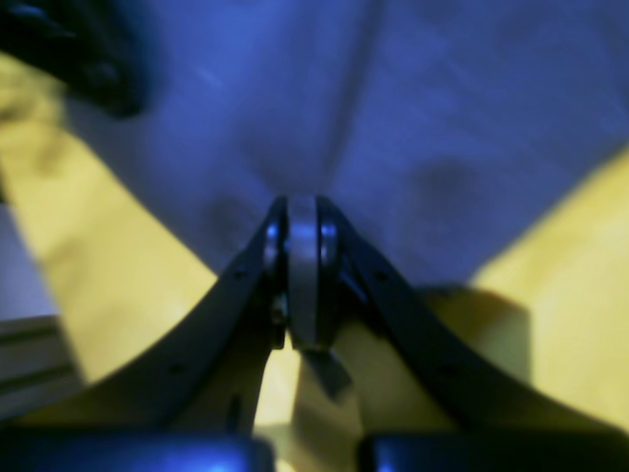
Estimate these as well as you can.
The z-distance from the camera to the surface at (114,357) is 172 mm.
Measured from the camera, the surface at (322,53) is 151 mm away.
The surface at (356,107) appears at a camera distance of 144 mm.
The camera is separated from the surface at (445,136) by 133 mm.
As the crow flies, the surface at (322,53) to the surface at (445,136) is 63 mm.
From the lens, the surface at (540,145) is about 123 mm away.
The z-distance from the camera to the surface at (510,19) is 129 mm.
